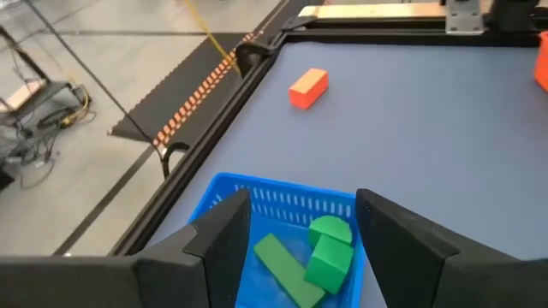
depth check: pixel x=45, y=37 beyond pixel x=202, y=68? Answer yes or no.
yes
If I'm looking through this camera, how far away is pixel x=26, y=64, in m?
2.53 meters
Between pixel x=69, y=246 and pixel x=151, y=37, which is at greater depth?
pixel x=151, y=37
Using depth, how far is pixel x=318, y=204 from pixel x=202, y=68, in m?
2.40 meters
